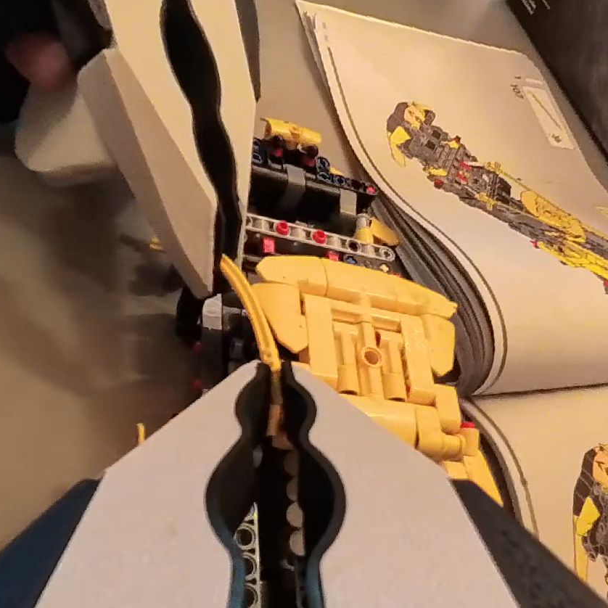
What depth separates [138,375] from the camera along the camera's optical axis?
0.692ft

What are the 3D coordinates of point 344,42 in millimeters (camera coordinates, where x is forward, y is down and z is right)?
(388, -145, 23)

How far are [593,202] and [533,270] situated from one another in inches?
5.92

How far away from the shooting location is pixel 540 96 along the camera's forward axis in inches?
17.90

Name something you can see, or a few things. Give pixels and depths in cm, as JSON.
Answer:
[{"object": "manual", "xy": [567, 275], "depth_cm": 28.4}, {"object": "yellow hose", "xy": [254, 313], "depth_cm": 16.0}, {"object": "car", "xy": [371, 343], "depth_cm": 17.4}]

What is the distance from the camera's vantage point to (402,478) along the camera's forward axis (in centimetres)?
9.2

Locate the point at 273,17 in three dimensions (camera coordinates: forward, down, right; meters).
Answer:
(0.376, -0.154, -0.018)

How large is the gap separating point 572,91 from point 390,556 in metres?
0.467

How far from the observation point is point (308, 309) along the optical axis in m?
0.171

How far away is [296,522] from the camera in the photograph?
0.509ft

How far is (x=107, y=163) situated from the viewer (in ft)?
0.574

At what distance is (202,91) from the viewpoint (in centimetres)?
19.5

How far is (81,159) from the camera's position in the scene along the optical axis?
177mm
